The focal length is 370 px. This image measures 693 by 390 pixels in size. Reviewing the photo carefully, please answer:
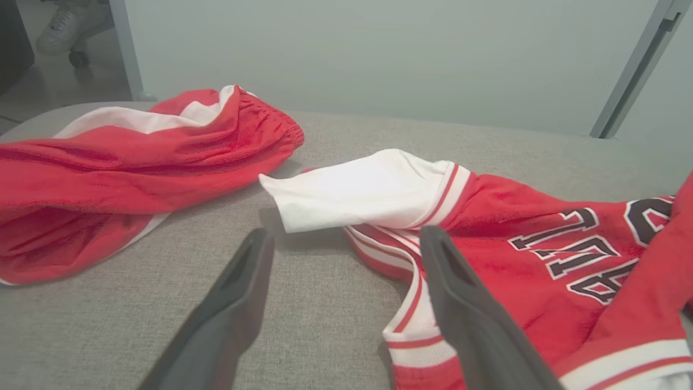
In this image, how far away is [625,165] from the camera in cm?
40.9

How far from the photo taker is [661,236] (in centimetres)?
23.3

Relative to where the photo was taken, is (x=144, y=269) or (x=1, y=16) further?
(x=1, y=16)

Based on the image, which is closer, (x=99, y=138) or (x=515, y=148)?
(x=99, y=138)

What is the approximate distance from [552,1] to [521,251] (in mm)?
609

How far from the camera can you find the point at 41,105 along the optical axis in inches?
51.71

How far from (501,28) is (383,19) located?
0.219 m

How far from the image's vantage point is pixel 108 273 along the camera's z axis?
0.736ft

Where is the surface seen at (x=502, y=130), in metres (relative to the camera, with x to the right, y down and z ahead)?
(0.196, -0.081, 0.462)

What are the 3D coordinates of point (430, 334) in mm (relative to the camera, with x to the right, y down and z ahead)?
(44, 73, 187)

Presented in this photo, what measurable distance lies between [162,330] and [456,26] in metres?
0.687

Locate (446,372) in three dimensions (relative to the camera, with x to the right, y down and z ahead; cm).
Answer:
(5.1, 9.1, 18.2)

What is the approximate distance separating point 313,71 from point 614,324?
2.151 ft

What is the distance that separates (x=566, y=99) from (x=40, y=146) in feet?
2.826

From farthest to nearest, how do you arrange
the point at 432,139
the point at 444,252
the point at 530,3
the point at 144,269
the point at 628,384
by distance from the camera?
the point at 530,3
the point at 432,139
the point at 144,269
the point at 628,384
the point at 444,252

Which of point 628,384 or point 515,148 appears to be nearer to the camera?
point 628,384

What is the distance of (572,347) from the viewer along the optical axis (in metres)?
0.203

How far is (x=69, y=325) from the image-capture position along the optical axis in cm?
19.7

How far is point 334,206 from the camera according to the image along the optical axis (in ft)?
0.781

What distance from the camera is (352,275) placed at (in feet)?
0.780

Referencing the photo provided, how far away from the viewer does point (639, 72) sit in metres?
0.732

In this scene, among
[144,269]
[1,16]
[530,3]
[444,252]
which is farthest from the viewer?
[1,16]

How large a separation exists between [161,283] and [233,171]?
9.8 cm
